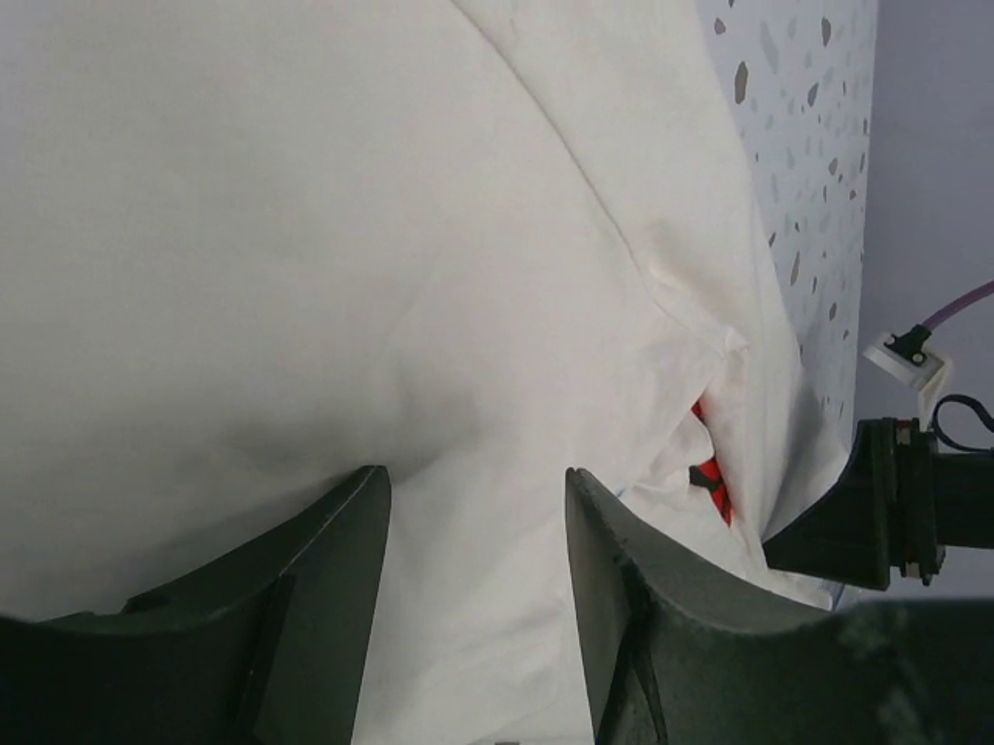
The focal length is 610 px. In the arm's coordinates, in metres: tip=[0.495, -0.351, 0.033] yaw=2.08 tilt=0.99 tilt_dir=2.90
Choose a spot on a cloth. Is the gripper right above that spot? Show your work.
Cloth: at (440, 241)
Where the gripper would land: (415, 457)
Gap right in the image ≈ 0.009 m
Gap up in the image ≈ 0.058 m
Image right, in the arm's axes = (cos(yaw), sin(yaw)) = (cos(2.08), sin(2.08)) = (-0.487, 0.873)
Image up, in the arm's axes = (-sin(yaw), cos(yaw)) = (-0.873, -0.487)
Move = gap right × image right + gap up × image up = 0.009 × (-0.487, 0.873) + 0.058 × (-0.873, -0.487) = (-0.055, -0.020) m
Goal = tip + move = (0.495, -0.351) + (-0.055, -0.020) = (0.440, -0.371) m
Length of the move = √((-0.055)² + (-0.020)²) = 0.059 m
Lined up (within 0.02 m)? 0.059 ≥ 0.02, so no
